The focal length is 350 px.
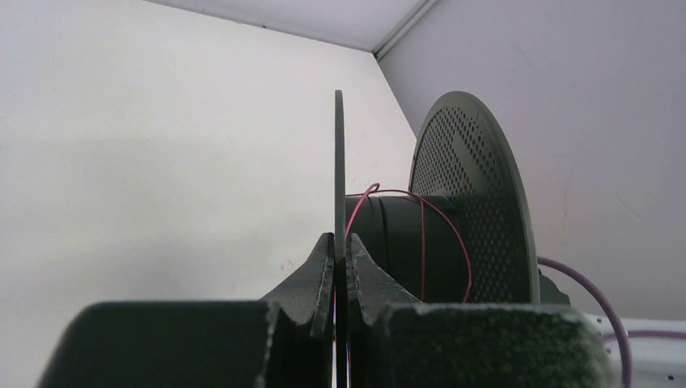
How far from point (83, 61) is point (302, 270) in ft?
1.670

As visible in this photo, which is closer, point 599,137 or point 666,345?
point 666,345

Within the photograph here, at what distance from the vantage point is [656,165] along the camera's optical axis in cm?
62.8

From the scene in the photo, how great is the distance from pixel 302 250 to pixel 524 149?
54.7cm

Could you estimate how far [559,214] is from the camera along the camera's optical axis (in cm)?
74.4

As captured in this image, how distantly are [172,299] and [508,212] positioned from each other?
1.239 feet

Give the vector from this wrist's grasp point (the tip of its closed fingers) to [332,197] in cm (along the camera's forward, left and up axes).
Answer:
(45.2, 2.4, 1.8)

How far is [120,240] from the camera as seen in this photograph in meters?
0.378

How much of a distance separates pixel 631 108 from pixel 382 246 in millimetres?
711

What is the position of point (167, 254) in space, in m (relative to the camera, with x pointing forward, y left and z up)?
(0.402, 0.208, -0.065)

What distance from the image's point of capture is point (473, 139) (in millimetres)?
150

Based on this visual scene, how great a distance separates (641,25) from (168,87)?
2.592 feet

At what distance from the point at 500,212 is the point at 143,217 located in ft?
1.319

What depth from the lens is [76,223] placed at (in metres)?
0.361

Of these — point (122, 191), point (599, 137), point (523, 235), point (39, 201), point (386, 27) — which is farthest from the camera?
point (386, 27)

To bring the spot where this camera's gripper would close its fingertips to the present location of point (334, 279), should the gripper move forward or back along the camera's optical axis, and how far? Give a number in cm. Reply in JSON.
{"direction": "back", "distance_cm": 5.1}

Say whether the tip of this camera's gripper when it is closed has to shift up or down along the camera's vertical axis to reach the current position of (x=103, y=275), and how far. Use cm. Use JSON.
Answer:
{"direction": "down", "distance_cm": 6.1}

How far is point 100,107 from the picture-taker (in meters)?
0.428

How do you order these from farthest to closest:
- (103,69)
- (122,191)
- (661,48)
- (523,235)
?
(661,48) > (103,69) > (122,191) > (523,235)

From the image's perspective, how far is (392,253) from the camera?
0.544 ft

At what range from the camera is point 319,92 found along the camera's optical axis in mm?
708

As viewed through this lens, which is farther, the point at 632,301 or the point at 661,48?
the point at 632,301

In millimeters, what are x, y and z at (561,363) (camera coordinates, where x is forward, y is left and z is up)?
(30, -18, -14)

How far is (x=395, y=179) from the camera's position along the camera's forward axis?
73.6cm

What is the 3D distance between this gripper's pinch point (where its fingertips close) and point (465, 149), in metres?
0.069

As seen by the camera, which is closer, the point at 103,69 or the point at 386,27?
the point at 103,69

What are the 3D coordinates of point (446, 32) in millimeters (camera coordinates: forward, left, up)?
(819, -232, 387)
